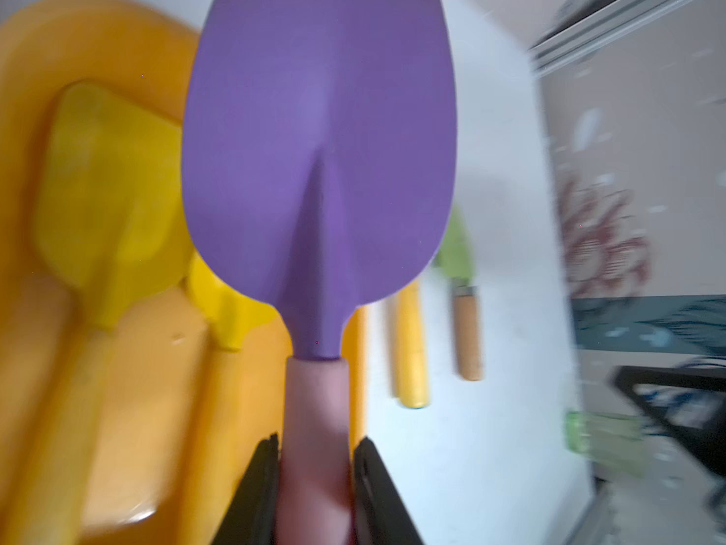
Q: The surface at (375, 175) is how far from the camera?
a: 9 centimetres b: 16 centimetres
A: a
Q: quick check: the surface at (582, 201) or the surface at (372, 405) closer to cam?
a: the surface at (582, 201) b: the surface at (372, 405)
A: b
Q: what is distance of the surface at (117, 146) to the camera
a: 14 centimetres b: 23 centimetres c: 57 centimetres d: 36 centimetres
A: a
